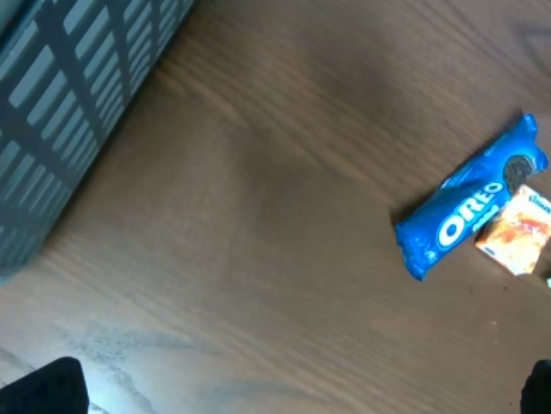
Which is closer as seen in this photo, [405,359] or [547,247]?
[405,359]

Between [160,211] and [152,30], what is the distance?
0.143 m

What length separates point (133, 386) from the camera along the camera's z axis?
0.362 metres

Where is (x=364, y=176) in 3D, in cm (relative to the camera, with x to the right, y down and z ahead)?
(8.3, -2.8, 42.5)

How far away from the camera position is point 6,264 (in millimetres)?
300

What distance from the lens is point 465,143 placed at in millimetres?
450

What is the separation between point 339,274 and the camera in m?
0.406

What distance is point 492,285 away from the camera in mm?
432

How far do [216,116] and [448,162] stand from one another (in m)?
0.226

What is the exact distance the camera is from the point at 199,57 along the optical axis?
0.415 meters

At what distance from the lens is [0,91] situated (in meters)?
0.169

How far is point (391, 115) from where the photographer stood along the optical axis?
44.0 cm

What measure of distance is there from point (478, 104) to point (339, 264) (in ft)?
0.729

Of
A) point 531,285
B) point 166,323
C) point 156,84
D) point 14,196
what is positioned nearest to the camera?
point 14,196

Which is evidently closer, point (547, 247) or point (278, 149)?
point (278, 149)

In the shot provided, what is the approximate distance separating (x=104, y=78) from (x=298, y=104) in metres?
0.193

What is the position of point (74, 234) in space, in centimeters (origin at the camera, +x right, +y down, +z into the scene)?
(-15.9, 2.2, 37.3)

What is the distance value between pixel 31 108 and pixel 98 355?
0.744 feet

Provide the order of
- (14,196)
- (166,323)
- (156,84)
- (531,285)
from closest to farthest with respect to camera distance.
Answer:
(14,196)
(166,323)
(156,84)
(531,285)

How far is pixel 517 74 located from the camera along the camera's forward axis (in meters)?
0.475

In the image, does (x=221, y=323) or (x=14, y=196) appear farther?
(x=221, y=323)

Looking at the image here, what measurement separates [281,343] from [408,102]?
0.845ft

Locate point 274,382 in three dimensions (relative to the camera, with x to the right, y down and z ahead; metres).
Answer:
(-0.001, 0.147, 0.382)
